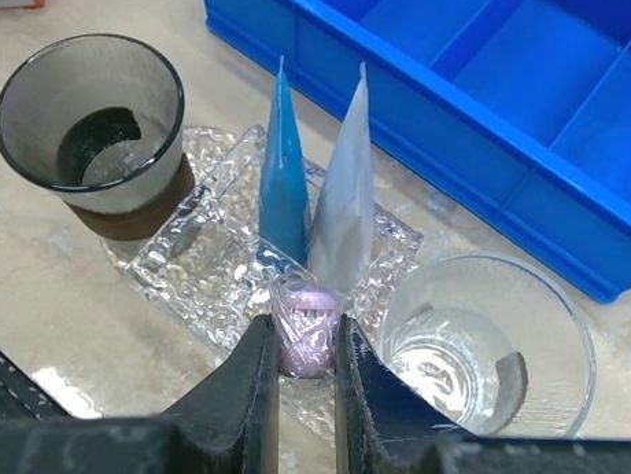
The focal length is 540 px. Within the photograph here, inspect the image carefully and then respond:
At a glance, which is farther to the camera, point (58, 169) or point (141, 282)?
point (58, 169)

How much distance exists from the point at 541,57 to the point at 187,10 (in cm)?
26.1

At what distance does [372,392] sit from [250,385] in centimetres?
2.1

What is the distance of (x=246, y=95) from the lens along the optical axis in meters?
0.380

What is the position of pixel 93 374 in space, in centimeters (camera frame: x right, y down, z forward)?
(-12.7, 7.8, 30.3)

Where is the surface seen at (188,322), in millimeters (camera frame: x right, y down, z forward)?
(-55, 37, 233)

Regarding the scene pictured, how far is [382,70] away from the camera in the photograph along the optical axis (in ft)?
0.997

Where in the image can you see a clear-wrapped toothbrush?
[306, 319]

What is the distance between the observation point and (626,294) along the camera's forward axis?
1.077 ft

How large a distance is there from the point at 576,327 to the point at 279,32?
0.249 meters

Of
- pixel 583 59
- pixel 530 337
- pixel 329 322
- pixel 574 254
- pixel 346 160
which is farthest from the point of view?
pixel 583 59

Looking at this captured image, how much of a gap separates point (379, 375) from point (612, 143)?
0.340 m

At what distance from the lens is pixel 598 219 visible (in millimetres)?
273

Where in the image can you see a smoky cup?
(91, 133)

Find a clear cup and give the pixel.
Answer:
(489, 341)

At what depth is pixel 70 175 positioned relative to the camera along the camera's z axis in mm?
283

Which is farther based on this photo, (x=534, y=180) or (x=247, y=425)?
(x=534, y=180)

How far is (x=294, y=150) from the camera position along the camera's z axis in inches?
8.08

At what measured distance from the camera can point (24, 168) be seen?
0.231 m

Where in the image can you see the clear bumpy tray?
[209,264]

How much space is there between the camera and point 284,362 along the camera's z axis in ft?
0.416
